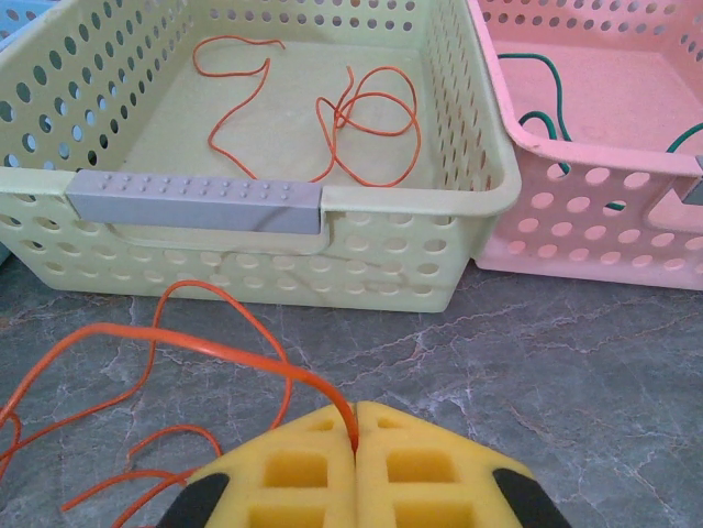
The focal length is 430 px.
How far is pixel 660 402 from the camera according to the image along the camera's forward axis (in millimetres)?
181

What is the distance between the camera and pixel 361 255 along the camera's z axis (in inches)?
6.44

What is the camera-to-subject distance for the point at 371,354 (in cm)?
19.2

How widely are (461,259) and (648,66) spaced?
32.6 cm

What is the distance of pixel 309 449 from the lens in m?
0.071

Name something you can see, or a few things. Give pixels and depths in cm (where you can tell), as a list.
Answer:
- table (527, 363): 19.1 cm
- orange cable (198, 347)
- green basket (483, 204): 13.3 cm

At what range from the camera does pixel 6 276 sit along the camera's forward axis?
0.213m

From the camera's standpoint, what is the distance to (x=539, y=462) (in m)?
0.165

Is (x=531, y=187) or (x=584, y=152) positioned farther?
(x=531, y=187)

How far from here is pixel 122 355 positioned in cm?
18.8

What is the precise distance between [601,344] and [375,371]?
106 millimetres

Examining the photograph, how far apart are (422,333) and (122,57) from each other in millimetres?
240

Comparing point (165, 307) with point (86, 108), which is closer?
point (165, 307)

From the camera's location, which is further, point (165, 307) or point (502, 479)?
point (165, 307)

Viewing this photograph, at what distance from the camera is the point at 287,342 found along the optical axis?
194 millimetres

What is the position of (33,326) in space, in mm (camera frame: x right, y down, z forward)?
(-149, 30, 196)

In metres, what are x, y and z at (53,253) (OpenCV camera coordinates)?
(-0.124, -0.003, 0.174)

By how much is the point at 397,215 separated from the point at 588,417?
0.120 m
